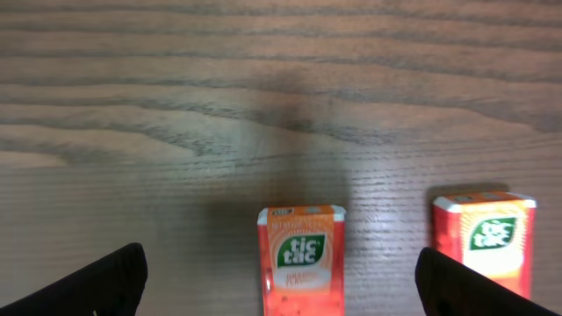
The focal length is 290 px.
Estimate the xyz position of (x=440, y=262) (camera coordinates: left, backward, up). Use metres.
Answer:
(-0.048, -0.081, -0.030)

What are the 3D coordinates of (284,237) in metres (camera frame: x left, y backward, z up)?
(-0.004, -0.124, -0.034)

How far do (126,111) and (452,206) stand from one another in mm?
156

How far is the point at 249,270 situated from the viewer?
142 mm

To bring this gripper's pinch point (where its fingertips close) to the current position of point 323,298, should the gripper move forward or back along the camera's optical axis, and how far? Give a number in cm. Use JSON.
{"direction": "forward", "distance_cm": 3.1}

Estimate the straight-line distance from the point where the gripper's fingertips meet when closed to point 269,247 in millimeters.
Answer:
28

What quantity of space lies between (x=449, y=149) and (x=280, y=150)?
0.080 meters

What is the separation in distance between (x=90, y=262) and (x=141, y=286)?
64 mm

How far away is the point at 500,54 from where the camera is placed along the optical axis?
12.9 cm

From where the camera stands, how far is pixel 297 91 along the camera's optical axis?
13.3cm

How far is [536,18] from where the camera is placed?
0.418 feet

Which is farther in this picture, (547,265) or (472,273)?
(547,265)

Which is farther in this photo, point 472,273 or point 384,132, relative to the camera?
point 384,132

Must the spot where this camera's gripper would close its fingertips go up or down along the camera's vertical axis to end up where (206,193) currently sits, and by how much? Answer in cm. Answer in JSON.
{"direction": "up", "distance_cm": 1.9}

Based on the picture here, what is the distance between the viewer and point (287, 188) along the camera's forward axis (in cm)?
13.7

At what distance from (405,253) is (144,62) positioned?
0.510ft

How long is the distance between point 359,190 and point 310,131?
0.122 ft

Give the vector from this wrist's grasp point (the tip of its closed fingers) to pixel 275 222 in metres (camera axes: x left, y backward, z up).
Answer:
(0.000, -0.027, 0.008)

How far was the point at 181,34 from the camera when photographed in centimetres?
13.1

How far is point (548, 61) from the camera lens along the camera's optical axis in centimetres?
12.9

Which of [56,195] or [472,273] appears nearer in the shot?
[472,273]

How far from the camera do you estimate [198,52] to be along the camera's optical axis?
0.132 m

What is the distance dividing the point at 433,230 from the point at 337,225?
0.052m

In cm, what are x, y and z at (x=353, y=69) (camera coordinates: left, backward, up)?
(-3.6, -13.1, 4.1)

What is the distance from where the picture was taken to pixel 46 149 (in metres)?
0.138
